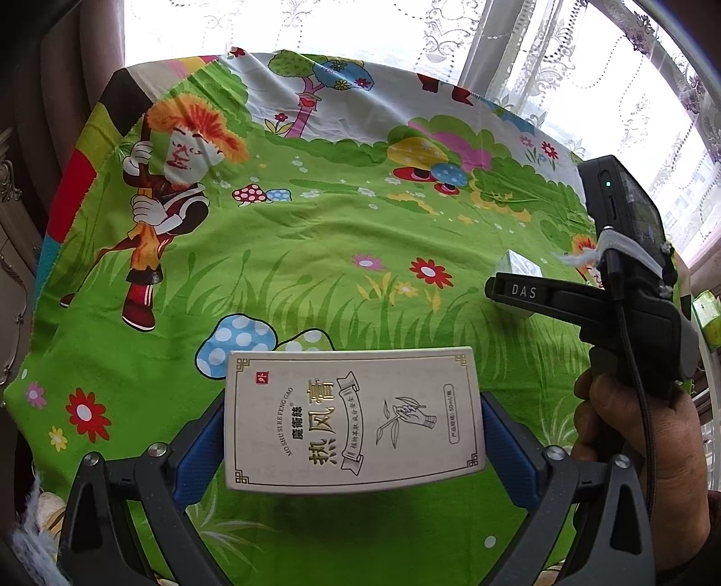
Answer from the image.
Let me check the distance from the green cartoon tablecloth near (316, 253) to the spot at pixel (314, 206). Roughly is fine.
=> 66 millimetres
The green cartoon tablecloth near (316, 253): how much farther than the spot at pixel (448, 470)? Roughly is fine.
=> 146 millimetres
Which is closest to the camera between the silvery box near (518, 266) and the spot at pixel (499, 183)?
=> The silvery box near (518, 266)
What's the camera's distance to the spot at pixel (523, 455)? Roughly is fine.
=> 65 millimetres
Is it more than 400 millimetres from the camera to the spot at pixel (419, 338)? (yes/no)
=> No
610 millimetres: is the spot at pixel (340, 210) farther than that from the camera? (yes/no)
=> No
